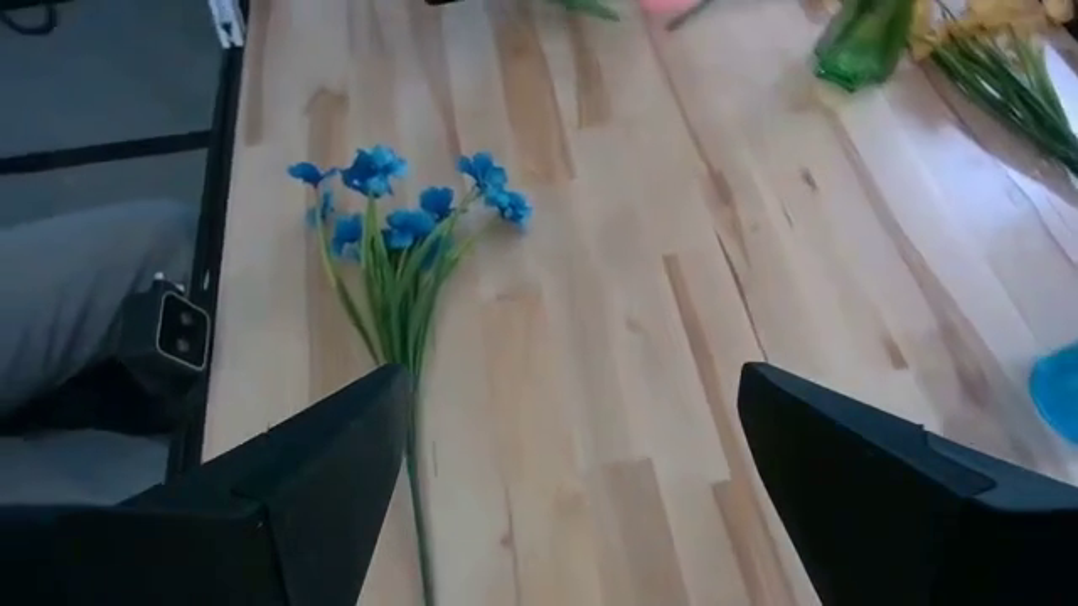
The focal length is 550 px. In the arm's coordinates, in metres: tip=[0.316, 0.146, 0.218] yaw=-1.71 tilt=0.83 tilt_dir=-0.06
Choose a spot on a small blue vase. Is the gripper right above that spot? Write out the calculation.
Small blue vase: pixel (1053, 377)
Where the gripper would land: (589, 510)
Error right in the picture ≈ 0.279 m
Error up in the picture ≈ 0.072 m
Picture right, in the arm's axes = (cos(yaw), sin(yaw)) = (cos(-1.71), sin(-1.71)) = (-0.139, -0.990)
Picture up, in the arm's axes = (-sin(yaw), cos(yaw)) = (0.990, -0.139)
Move = error right × picture right + error up × picture up = 0.279 × (-0.139, -0.990) + 0.072 × (0.990, -0.139) = (0.032, -0.286) m
New position = tip + move = (0.316, 0.146) + (0.032, -0.286) = (0.348, -0.140) m
Length of the move = √(0.032² + (-0.286)²) = 0.288 m
Lined up (within 0.02 m)? 0.288 ≥ 0.02, so no
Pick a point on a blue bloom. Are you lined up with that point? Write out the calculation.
Blue bloom: pixel (376, 167)
Where the gripper would land: (589, 510)
Error right in the picture ≈ -0.128 m
Error up in the picture ≈ 0.199 m
Picture right, in the arm's axes = (cos(yaw), sin(yaw)) = (cos(-1.71), sin(-1.71)) = (-0.139, -0.990)
Picture up, in the arm's axes = (-sin(yaw), cos(yaw)) = (0.990, -0.139)
Move = error right × picture right + error up × picture up = -0.128 × (-0.139, -0.990) + 0.199 × (0.990, -0.139) = (0.215, 0.099) m
New position = tip + move = (0.316, 0.146) + (0.215, 0.099) = (0.531, 0.245) m
Length of the move = √(0.215² + 0.099²) = 0.237 m
Lined up (within 0.02 m)? 0.237 ≥ 0.02, so no
